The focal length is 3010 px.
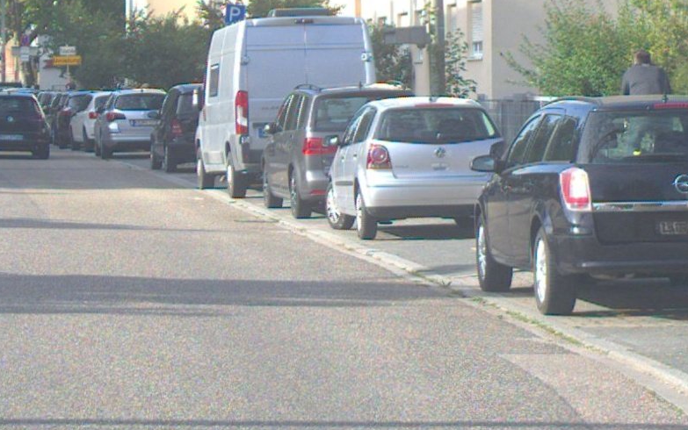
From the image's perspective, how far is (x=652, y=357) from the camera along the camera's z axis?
17.6 meters

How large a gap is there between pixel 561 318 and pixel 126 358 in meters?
4.73

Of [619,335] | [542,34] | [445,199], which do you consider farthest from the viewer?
[542,34]

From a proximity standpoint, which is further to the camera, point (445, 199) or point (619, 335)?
point (445, 199)

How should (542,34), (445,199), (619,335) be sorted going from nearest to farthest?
(619,335) < (445,199) < (542,34)

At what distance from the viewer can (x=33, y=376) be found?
51.5 feet

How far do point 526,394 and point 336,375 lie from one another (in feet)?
4.52

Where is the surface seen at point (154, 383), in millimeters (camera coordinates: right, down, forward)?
(-967, 859, 15383)

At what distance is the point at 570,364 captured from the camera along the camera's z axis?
17.0 m

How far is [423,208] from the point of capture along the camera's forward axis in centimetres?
3105

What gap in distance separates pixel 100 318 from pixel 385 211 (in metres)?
11.9

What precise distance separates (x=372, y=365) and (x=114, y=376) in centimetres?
166

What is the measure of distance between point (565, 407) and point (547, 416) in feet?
1.87

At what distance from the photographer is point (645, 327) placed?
64.9 feet

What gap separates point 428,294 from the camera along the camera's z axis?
2307 cm

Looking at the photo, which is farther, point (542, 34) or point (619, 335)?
point (542, 34)

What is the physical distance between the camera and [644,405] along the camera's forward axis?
48.2ft

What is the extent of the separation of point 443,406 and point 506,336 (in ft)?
14.9

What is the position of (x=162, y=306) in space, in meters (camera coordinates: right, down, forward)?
(-1.27, 0.64, 21.04)

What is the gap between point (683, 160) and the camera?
789 inches

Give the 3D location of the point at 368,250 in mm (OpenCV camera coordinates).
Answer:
(240, 344, 29601)

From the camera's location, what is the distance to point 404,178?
3106 centimetres
